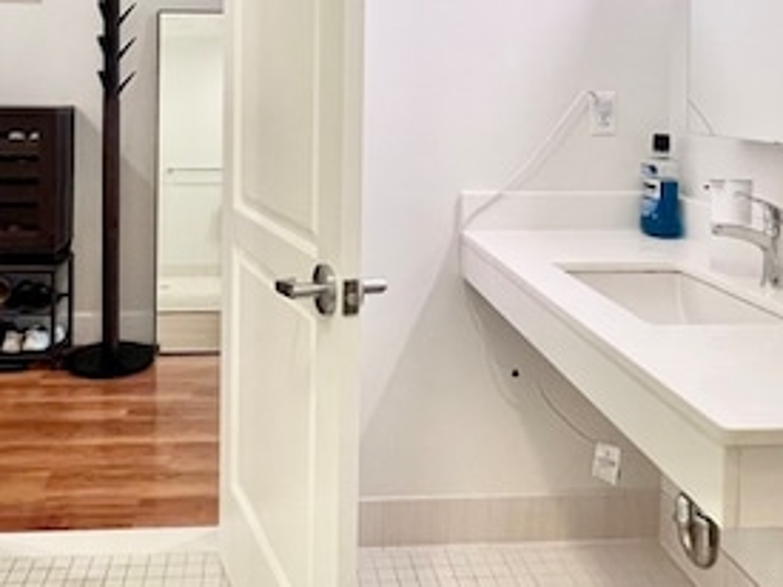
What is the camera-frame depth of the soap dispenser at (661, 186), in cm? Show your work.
Edge pixels: (661, 132), (661, 239)
Real span parallel to the image plane ≈ 25.9 cm
Apparent span = 239 - 132 = 107 px
Focal length ≈ 980 px
Distance from the camera = focal length * real span / apparent span = 980 * 25.9 / 107 = 237.2 cm
